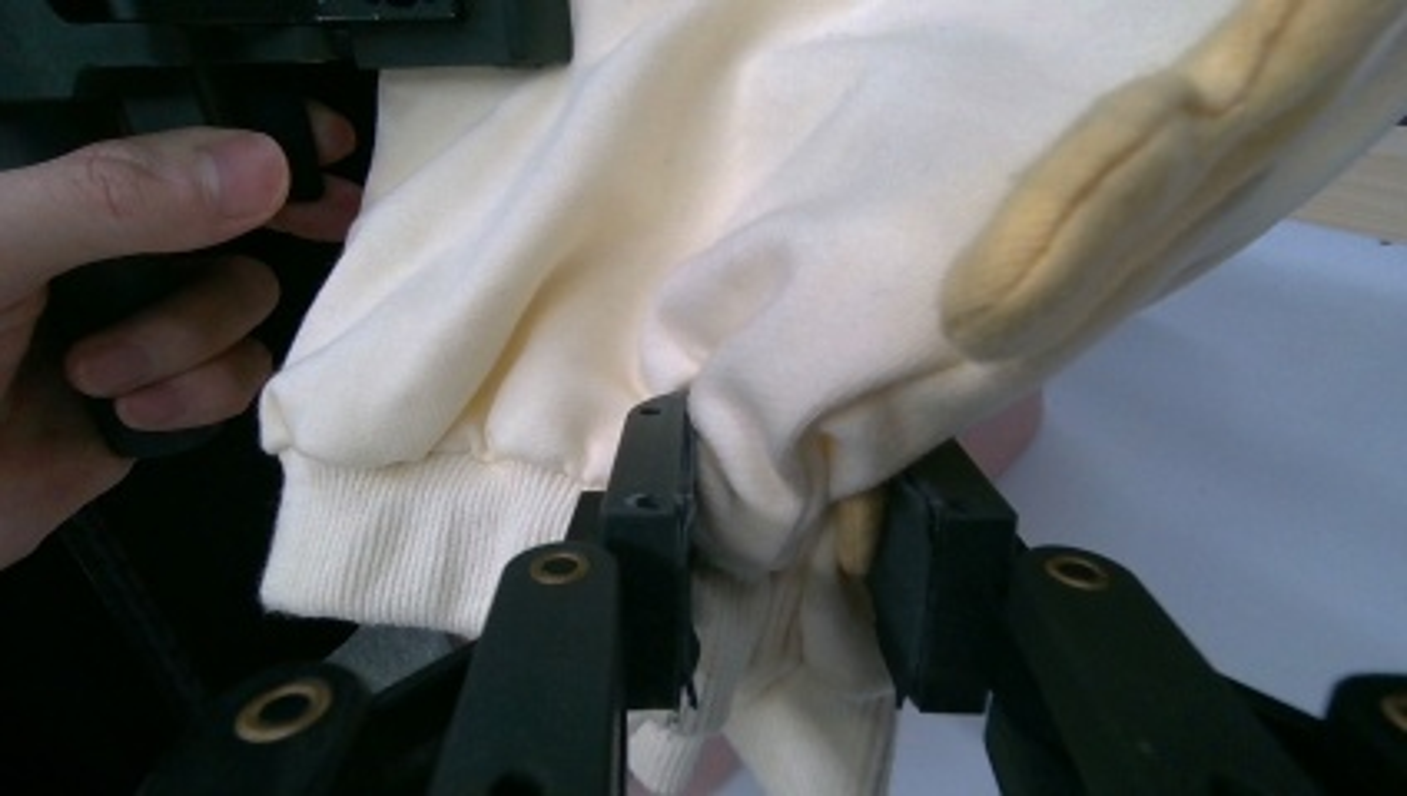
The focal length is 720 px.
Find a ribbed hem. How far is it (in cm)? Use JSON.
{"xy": [396, 538], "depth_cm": 11.7}
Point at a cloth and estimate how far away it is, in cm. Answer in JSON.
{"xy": [827, 207], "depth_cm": 8.4}
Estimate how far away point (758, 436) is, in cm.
8.7
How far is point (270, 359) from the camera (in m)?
0.185
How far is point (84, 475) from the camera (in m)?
0.176
